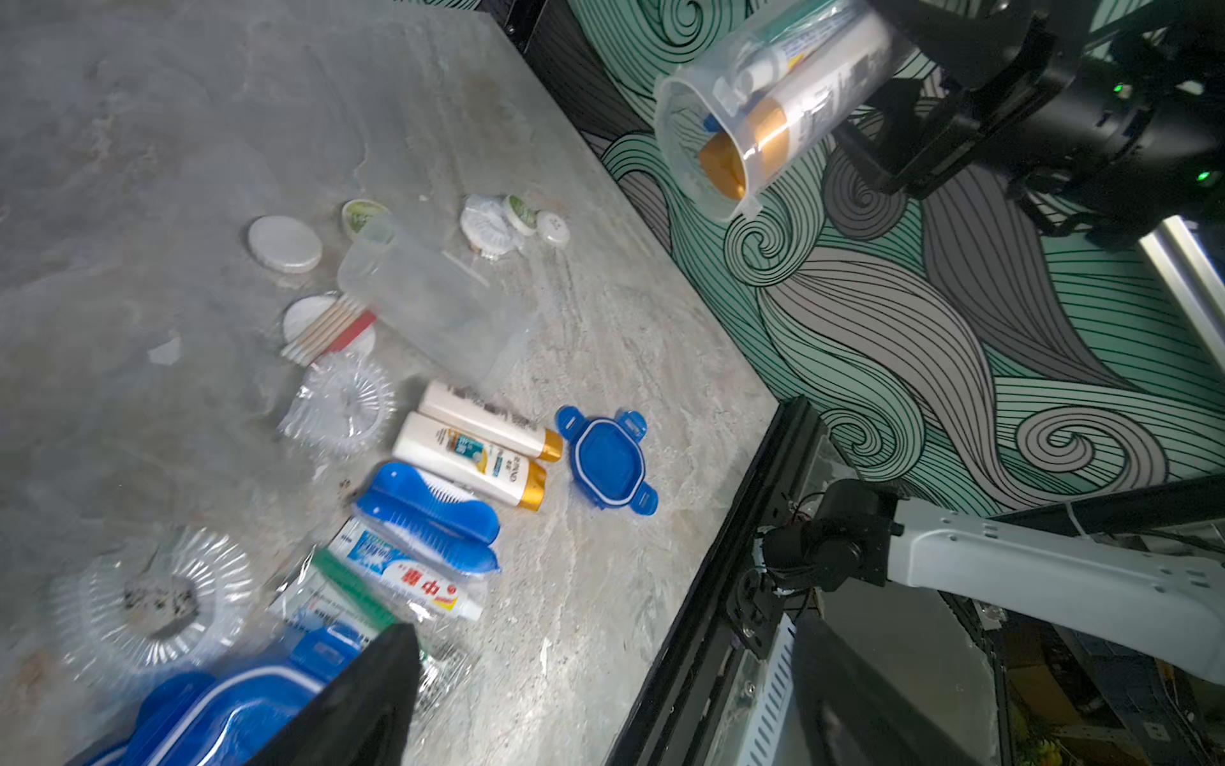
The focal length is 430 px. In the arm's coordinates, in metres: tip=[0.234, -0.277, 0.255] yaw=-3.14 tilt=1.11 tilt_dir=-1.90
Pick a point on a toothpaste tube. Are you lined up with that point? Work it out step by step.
Toothpaste tube: pixel (359, 546)
Going straight down, the gripper lands at: (390, 656)
Gap right in the image ~ -0.034 m
Gap up in the image ~ 0.059 m
Image right, in the arm's axes = (cos(yaw), sin(yaw)) = (cos(-3.14), sin(-3.14)) = (-1.000, -0.002)
Image up, in the arm's axes = (-sin(yaw), cos(yaw)) = (0.002, -1.000)
Move = gap right * image right + gap up * image up = -0.034 * (-1.000, -0.002) + 0.059 * (0.002, -1.000) = (0.034, -0.059) m
Goal = tip + move = (0.234, -0.277) + (0.034, -0.059) = (0.268, -0.336) m
Length of the move = sqrt(0.034**2 + (-0.059)**2) = 0.068 m
Lined up (within 0.02 m)? 0.068 >= 0.02, so no
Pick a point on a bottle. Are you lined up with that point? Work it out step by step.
Bottle: pixel (495, 472)
Going straight down, the gripper lands at: (390, 656)
Gap right in the image ~ 0.044 m
Gap up in the image ~ 0.117 m
Image right, in the arm's axes = (cos(yaw), sin(yaw)) = (cos(-3.14), sin(-3.14)) = (-1.000, -0.002)
Image up, in the arm's axes = (-sin(yaw), cos(yaw)) = (0.002, -1.000)
Move = gap right * image right + gap up * image up = 0.044 * (-1.000, -0.002) + 0.117 * (0.002, -1.000) = (-0.044, -0.117) m
Goal = tip + move = (0.234, -0.277) + (-0.044, -0.117) = (0.190, -0.394) m
Length of the move = sqrt((-0.044)**2 + (-0.117)**2) = 0.125 m
Lined up (within 0.02 m)? 0.125 >= 0.02, so no
